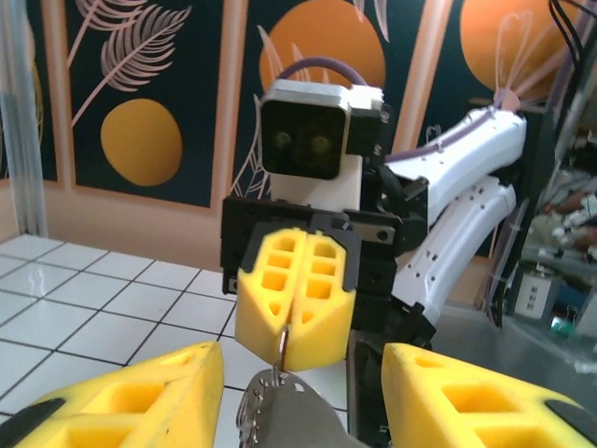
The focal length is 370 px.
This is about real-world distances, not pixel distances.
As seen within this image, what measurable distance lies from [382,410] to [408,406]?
0.443 m

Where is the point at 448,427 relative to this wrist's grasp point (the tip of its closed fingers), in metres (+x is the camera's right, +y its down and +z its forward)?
(0.022, -0.003, -0.036)

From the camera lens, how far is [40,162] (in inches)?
31.31

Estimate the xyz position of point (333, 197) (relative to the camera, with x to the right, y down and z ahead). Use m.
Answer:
(0.021, -0.016, 0.208)

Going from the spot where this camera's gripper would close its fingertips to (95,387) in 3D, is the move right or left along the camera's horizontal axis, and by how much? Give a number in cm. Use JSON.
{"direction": "left", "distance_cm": 3.9}

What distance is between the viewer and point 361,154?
18.3 cm

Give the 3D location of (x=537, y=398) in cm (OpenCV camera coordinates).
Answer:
(4.3, 3.0, 6.5)

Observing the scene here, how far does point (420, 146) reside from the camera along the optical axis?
70.6 cm

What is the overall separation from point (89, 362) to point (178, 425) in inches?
20.10

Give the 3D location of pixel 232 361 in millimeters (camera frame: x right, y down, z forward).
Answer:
(-91, 193, 524)

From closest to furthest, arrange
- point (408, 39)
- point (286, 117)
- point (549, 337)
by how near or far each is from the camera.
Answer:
point (286, 117), point (408, 39), point (549, 337)

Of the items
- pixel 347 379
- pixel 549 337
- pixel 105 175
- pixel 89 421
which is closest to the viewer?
pixel 89 421

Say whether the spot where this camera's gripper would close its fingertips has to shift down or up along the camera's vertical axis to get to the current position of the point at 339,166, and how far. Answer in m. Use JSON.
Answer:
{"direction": "up", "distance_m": 0.064}

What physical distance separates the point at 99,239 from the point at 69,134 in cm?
23.5

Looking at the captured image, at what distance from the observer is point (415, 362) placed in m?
0.079

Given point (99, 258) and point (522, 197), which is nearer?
point (522, 197)

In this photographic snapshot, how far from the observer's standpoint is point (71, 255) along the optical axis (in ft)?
2.399

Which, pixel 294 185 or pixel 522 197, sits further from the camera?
pixel 522 197

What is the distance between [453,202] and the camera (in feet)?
1.506

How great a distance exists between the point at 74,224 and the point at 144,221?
173mm

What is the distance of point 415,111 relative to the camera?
26.98 inches

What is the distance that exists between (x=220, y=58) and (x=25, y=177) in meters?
0.501

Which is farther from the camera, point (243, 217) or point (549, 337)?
point (549, 337)

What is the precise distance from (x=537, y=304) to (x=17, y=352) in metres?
0.873

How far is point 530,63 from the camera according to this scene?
637 millimetres

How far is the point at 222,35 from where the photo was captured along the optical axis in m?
0.676

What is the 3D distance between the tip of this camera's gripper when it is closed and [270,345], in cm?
4.5
